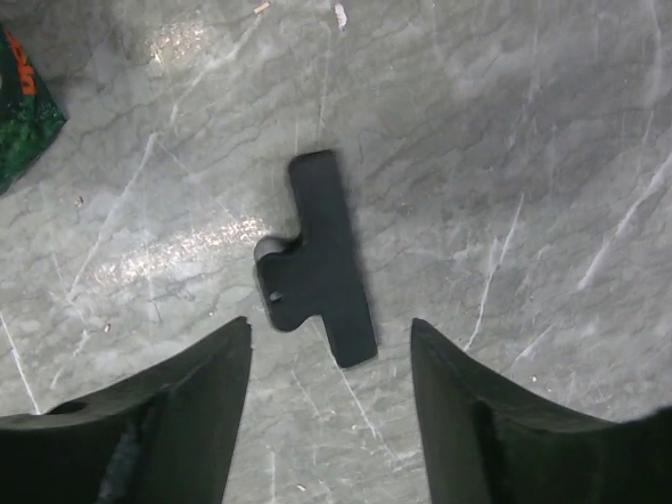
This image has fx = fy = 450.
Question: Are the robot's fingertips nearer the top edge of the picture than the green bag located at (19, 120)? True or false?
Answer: false

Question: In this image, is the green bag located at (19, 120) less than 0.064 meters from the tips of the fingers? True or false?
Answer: false

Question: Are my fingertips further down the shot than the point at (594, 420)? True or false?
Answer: false

